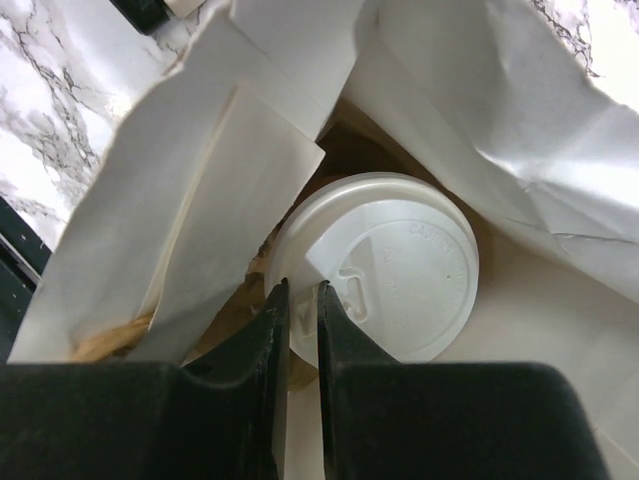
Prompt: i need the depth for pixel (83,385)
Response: 3.3 cm

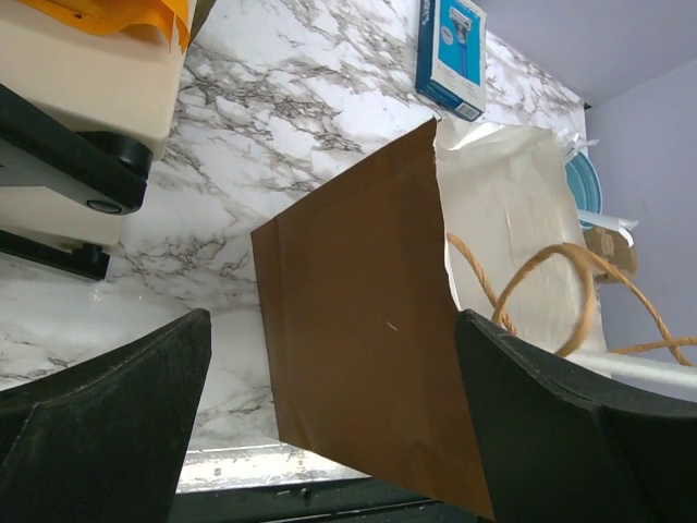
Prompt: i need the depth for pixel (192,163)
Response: 41.2 cm

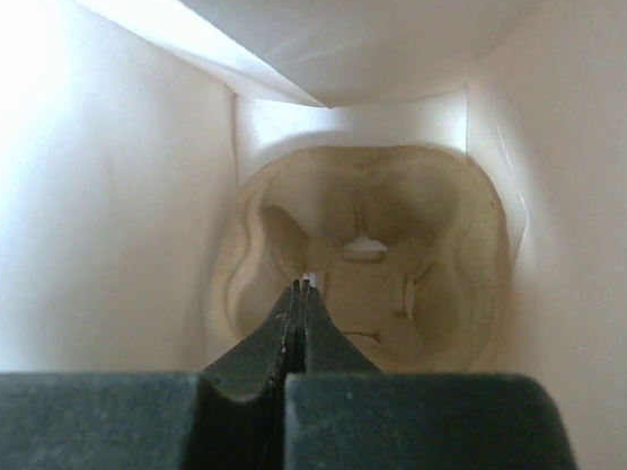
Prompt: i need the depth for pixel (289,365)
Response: 8.5 cm

